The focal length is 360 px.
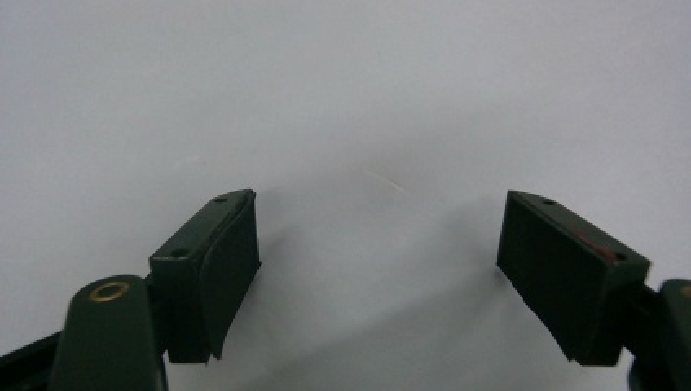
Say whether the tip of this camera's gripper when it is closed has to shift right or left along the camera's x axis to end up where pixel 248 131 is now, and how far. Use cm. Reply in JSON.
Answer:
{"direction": "left", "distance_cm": 4.5}

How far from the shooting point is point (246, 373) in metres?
0.103

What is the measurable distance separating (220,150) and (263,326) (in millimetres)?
63

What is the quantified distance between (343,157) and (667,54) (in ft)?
0.459

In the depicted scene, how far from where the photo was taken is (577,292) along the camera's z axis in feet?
0.223

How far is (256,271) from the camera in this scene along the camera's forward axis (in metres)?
0.112

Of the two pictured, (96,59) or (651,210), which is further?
(96,59)

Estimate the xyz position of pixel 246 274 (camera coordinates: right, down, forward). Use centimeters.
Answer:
(-2.5, 2.0, 8.9)

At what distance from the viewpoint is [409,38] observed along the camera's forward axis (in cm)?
14.6

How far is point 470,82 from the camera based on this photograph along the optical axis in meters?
0.138

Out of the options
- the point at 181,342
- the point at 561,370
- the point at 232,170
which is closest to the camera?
the point at 181,342

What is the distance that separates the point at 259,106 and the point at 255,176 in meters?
0.029

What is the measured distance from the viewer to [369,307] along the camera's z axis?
4.32 inches

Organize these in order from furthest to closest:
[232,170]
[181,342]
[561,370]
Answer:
[232,170] > [561,370] > [181,342]

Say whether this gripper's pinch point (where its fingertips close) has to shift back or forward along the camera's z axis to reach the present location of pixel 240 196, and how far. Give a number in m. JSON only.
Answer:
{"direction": "back", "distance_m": 0.023}

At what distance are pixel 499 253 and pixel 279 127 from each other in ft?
0.286

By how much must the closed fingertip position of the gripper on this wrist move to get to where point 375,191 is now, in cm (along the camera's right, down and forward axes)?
(0.1, -0.9, 0.9)

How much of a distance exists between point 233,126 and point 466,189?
0.286ft

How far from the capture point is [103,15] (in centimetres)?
15.1

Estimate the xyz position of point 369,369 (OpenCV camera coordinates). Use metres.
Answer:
(0.007, 0.051, 0.104)

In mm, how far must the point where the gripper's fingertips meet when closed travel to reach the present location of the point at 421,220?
17

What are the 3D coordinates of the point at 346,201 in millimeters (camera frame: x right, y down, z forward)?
(0, 2, 121)

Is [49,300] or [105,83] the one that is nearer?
[49,300]

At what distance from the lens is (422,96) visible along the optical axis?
0.446 ft

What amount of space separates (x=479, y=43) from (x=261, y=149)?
0.099 metres

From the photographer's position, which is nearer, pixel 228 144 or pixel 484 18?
pixel 228 144

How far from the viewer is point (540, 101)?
0.135 m
